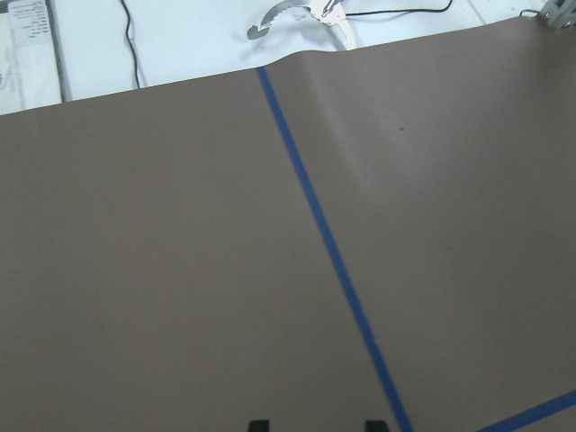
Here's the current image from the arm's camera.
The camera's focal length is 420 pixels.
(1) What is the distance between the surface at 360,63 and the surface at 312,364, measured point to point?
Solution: approximately 32.5 centimetres
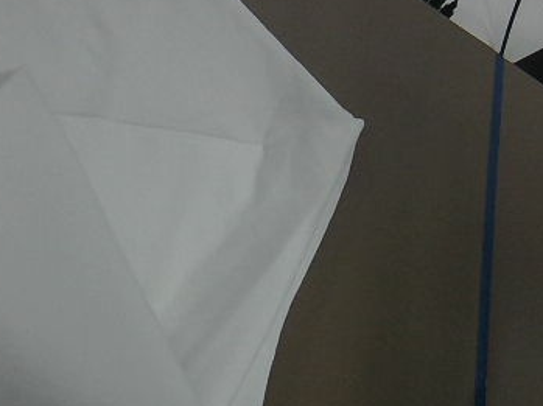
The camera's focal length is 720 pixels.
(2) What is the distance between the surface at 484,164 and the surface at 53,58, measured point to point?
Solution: approximately 31.8 centimetres
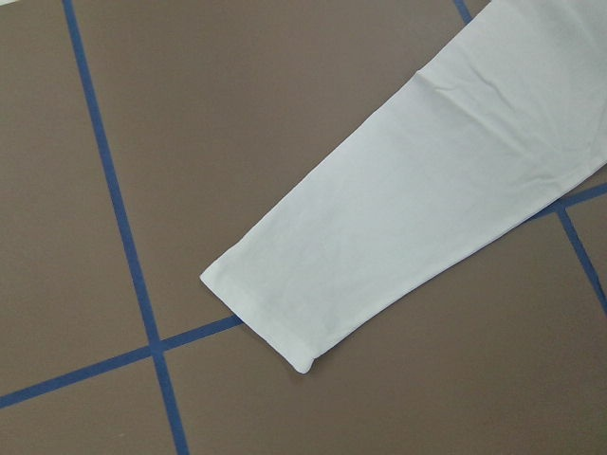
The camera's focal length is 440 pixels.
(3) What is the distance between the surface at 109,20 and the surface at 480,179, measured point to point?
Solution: approximately 41.7 centimetres
